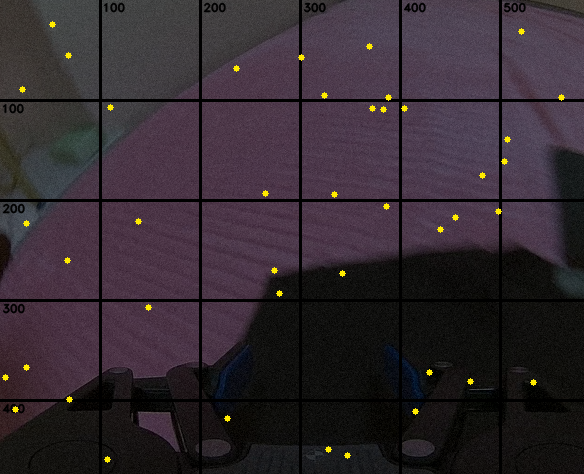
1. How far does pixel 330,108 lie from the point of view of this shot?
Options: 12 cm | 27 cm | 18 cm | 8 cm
27 cm
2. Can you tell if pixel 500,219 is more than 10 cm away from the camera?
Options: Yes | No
Yes
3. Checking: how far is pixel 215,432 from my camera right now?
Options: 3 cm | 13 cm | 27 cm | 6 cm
6 cm
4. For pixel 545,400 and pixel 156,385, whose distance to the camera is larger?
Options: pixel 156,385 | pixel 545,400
pixel 156,385
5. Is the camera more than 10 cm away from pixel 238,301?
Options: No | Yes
Yes
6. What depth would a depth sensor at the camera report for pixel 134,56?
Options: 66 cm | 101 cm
66 cm
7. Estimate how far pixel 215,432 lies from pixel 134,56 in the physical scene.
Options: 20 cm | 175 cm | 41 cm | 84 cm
84 cm
